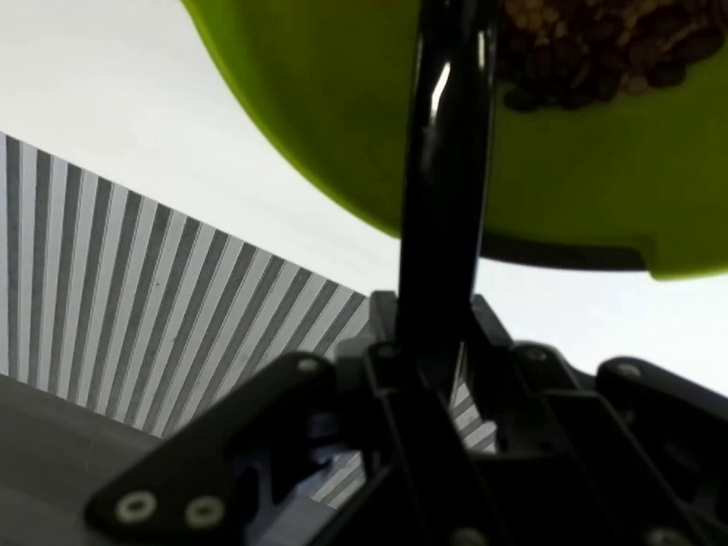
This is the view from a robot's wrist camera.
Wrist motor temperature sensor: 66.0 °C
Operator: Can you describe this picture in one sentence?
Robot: A black robot gripper holds a shiny black utensil over a green container with small dark and light brown pieces in it, above a white surface beside a grey striped area.
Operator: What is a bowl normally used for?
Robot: Holding food or ingredients
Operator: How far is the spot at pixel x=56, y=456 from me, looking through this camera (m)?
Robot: 2.380
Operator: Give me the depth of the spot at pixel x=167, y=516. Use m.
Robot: 0.079
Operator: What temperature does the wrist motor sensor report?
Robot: 66.0 °C
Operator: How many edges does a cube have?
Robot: Twelve
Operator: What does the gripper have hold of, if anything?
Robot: A shiny black handle
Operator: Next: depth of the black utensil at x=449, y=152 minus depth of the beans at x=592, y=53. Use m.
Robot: -0.060
